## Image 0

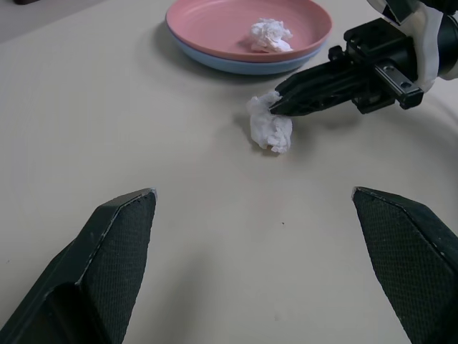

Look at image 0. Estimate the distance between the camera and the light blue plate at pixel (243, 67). 27.4 centimeters
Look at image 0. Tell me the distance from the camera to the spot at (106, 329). 6.2 centimeters
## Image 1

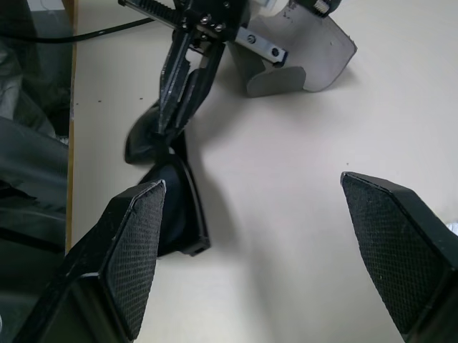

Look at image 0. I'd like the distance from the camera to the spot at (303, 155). 23.2 centimeters
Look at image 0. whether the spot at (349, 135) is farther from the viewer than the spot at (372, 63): yes
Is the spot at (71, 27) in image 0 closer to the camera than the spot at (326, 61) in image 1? no
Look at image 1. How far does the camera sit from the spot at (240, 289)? 17.2 centimeters
